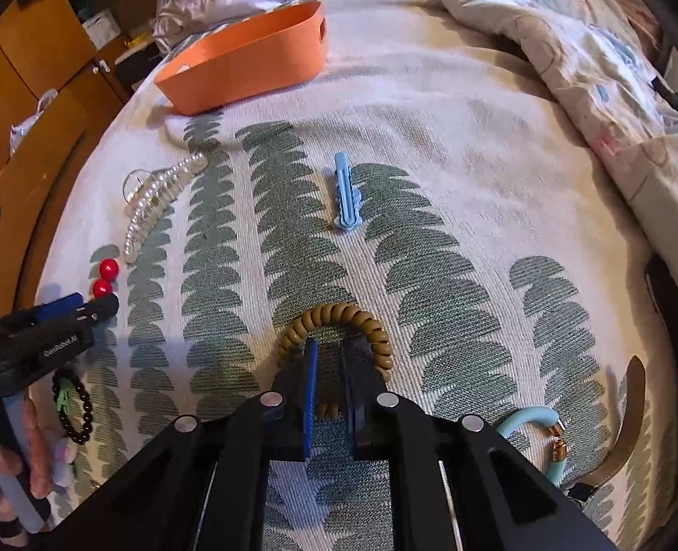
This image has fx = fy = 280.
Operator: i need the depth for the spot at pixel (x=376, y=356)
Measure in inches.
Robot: approximately 4.6 inches
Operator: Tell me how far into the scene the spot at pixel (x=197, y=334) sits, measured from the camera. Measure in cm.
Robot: approximately 15.2 centimetres
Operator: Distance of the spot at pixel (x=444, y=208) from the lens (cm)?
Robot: approximately 15.6 centimetres
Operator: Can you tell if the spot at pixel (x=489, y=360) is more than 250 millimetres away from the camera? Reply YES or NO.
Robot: NO
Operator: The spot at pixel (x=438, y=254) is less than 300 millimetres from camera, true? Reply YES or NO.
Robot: YES
